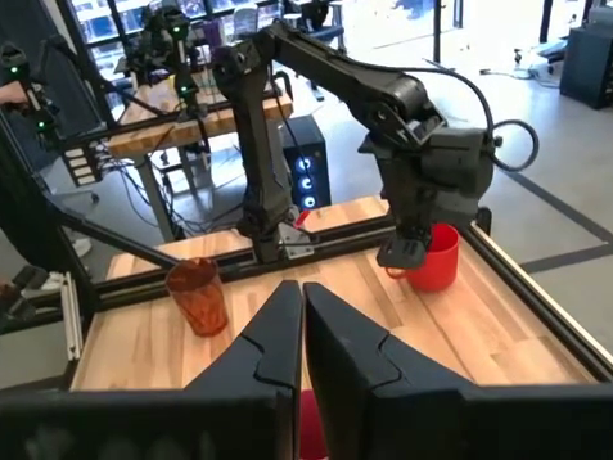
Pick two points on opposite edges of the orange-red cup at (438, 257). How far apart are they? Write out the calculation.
Actual size ≈ 11.0 cm
Edges: (410, 285), (459, 238)
Size in pixels = √((459 − 410)² + (285 − 238)²) = 68 px
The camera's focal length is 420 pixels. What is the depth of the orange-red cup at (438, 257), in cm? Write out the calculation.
Distance from the camera = focal length × actual size / size in pixels = 420 × 11.0 / 68 = 67.9 cm
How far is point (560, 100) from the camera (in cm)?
332.9
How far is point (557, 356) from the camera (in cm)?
55.3
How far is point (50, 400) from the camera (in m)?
0.034
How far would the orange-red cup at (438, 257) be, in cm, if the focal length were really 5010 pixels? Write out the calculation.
Distance from the camera = focal length × actual size / size in pixels = 5010 × 11.0 / 68 = 810.4 cm
